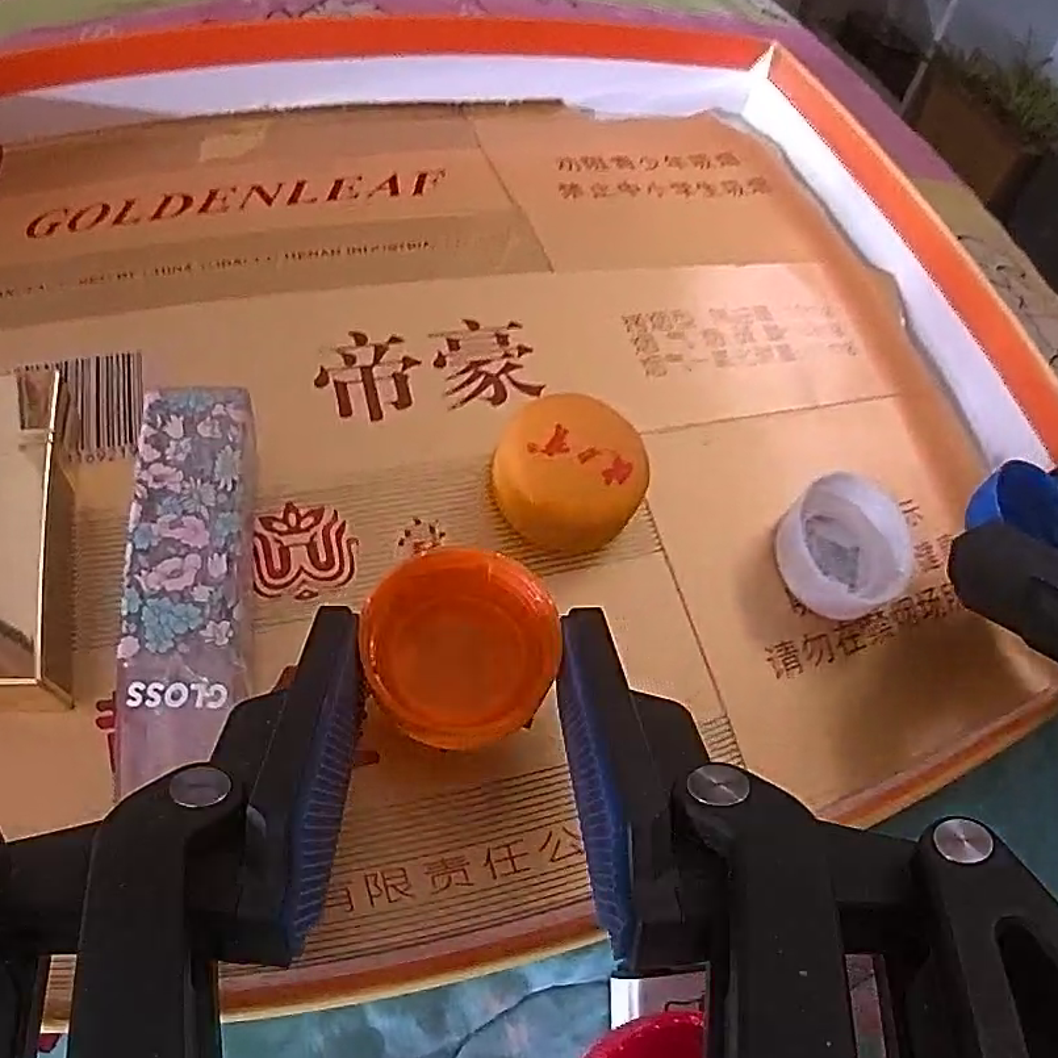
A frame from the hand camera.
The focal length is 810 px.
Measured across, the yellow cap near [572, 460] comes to 1.1 inches.
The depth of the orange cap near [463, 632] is 4.8 inches.
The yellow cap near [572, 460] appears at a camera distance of 5.9 inches.
